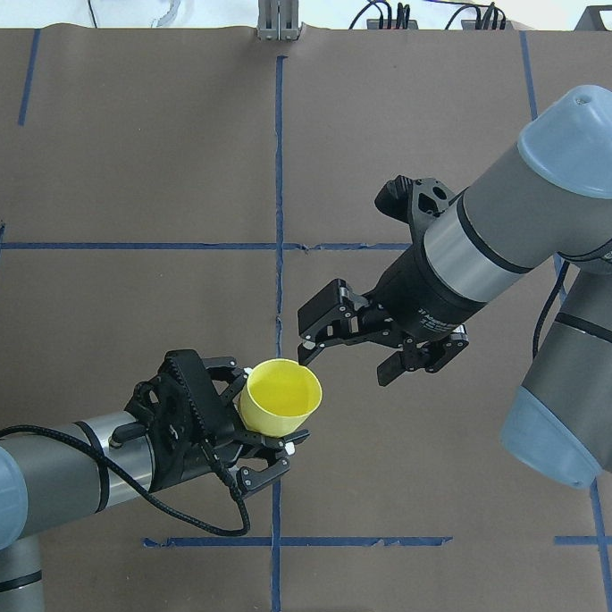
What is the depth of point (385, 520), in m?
0.766
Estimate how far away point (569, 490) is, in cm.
78.3
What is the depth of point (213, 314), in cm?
86.0
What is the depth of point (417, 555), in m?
0.755
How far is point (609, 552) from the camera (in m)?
0.757
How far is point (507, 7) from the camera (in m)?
1.171
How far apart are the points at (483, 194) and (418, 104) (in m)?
0.618
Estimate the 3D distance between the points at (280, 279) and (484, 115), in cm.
42.4
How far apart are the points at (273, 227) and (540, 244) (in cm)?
53.3
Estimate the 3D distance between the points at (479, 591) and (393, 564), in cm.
10.4
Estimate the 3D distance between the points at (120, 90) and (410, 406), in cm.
66.3
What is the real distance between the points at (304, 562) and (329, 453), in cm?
13.4
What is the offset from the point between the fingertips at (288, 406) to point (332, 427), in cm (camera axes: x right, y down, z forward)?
5.6, 4.9, 15.4
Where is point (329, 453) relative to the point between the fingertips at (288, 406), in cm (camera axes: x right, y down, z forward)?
5.1, 8.0, 14.4
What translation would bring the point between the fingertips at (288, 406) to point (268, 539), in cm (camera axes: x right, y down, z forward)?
-2.5, 17.6, 10.5
